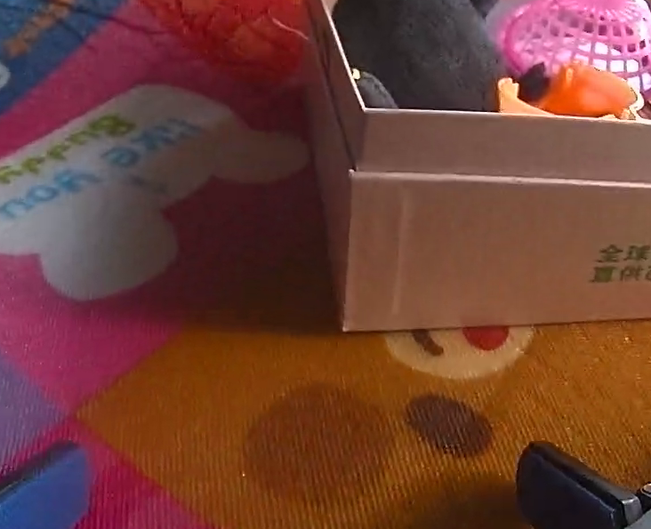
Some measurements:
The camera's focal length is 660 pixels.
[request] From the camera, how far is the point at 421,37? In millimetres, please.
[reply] 229 millimetres
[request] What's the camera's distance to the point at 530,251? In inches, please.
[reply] 7.1 inches
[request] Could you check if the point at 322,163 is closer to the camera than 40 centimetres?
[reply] Yes
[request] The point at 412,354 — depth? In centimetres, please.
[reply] 18.9 centimetres
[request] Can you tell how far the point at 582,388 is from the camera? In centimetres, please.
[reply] 17.9 centimetres
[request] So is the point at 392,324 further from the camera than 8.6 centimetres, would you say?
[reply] Yes
